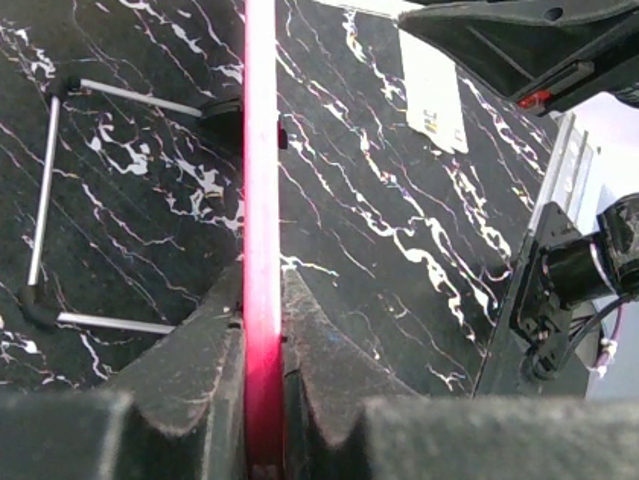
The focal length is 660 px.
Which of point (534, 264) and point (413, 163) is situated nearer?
point (413, 163)

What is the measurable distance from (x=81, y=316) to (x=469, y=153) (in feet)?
1.48

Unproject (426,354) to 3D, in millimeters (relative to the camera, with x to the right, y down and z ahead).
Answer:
(83, 89, 532)

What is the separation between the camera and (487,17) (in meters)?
0.34

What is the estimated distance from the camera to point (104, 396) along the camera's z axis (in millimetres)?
34

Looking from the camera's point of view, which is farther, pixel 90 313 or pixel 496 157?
pixel 496 157

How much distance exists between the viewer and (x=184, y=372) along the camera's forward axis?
0.08 metres

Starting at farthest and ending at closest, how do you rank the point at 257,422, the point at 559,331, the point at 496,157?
the point at 496,157
the point at 559,331
the point at 257,422

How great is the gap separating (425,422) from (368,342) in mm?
465

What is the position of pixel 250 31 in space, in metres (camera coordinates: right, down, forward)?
(-0.014, -0.041, 0.126)

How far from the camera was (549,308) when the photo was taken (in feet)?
2.17

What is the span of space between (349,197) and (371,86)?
0.433 feet

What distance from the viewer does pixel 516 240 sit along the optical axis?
0.68 m

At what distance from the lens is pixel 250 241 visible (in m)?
0.11

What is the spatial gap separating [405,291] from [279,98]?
18.5 cm

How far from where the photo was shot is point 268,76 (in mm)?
122

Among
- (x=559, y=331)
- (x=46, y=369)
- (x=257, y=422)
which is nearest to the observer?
(x=257, y=422)

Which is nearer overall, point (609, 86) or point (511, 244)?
point (609, 86)

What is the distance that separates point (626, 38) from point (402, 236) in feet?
0.88

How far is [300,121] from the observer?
526mm

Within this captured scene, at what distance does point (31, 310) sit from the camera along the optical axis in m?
0.33

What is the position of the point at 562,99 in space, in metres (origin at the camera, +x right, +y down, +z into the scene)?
(0.133, -0.077, 0.366)

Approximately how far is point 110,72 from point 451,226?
338 mm
